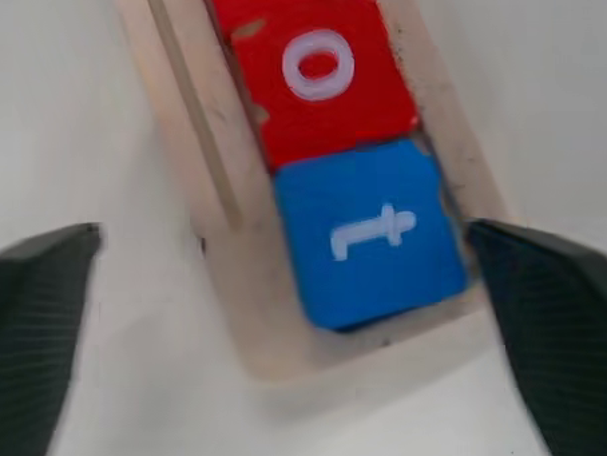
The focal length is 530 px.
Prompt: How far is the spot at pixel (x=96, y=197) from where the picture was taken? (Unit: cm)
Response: I'd estimate 12.1 cm.

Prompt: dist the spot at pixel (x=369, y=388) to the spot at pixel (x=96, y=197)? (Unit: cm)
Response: Somewhere around 7.5 cm.

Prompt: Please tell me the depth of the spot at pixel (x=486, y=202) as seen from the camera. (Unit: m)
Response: About 0.114 m.

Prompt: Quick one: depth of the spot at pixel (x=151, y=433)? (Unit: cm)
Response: 11.2 cm from the camera.

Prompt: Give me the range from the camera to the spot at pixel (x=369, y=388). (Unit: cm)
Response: The camera is 11.7 cm from the spot at pixel (x=369, y=388).

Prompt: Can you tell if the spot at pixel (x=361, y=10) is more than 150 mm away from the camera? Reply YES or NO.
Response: NO

